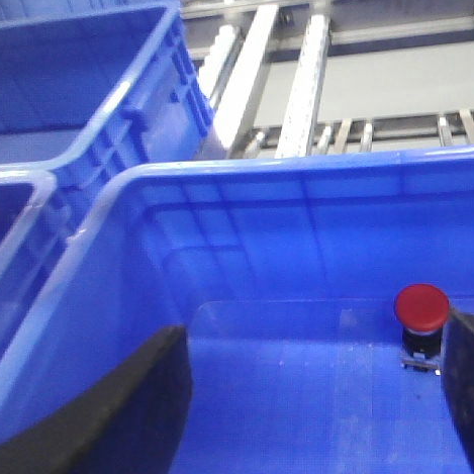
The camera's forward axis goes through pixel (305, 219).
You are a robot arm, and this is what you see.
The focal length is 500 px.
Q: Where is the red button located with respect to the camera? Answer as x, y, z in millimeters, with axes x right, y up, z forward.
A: 81, -60, 352
